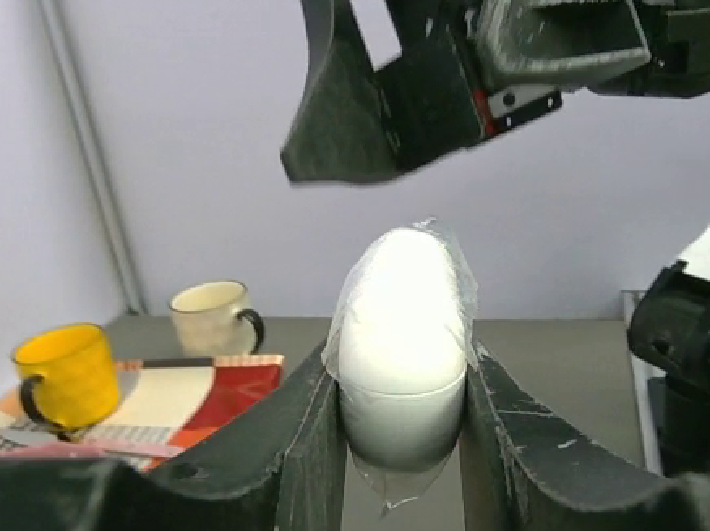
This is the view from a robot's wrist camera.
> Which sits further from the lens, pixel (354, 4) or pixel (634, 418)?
pixel (354, 4)
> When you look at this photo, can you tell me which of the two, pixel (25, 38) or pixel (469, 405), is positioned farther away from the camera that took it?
pixel (25, 38)
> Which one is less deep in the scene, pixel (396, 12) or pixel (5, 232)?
pixel (396, 12)
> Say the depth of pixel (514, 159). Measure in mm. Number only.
757
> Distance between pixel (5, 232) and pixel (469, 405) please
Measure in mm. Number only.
846
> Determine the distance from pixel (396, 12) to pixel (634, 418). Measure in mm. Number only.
433
